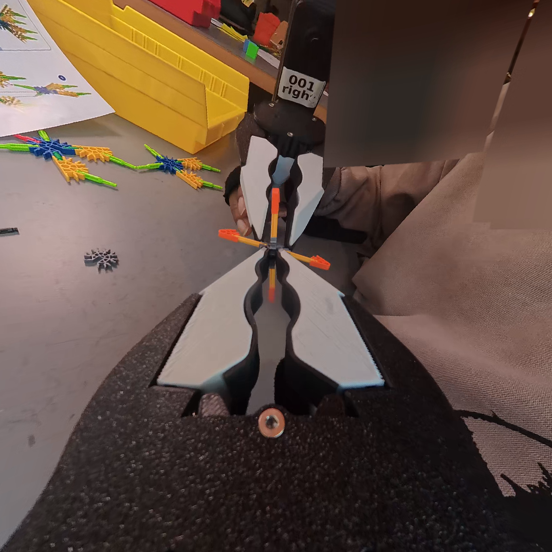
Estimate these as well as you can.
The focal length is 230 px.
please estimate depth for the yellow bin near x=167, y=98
0.327 meters

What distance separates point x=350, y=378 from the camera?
0.066 meters

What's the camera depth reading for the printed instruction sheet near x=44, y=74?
0.278 meters

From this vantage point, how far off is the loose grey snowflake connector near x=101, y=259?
0.194 meters

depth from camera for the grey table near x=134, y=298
0.188 meters

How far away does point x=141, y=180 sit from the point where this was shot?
0.286 meters

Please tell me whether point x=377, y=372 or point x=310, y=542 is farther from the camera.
point x=377, y=372

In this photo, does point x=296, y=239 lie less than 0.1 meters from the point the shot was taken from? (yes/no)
no

